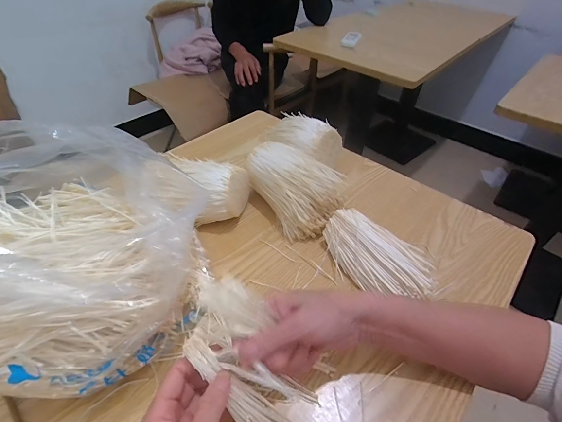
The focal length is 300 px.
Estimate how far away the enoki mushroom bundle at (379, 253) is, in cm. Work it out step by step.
Opposite edges: (324, 228), (430, 294)
Actual span ≈ 16.4 cm
Span in pixels = √((430 - 324)² + (294 - 228)²) = 125 px
Distance from the camera = focal length × actual span / span in pixels = 300 × 16.4 / 125 = 39.4 cm
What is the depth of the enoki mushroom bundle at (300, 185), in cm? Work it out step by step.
Opposite edges: (248, 155), (331, 216)
Actual span ≈ 15.9 cm
Span in pixels = √((331 - 248)² + (216 - 155)²) = 103 px
Distance from the camera = focal length × actual span / span in pixels = 300 × 15.9 / 103 = 46.3 cm
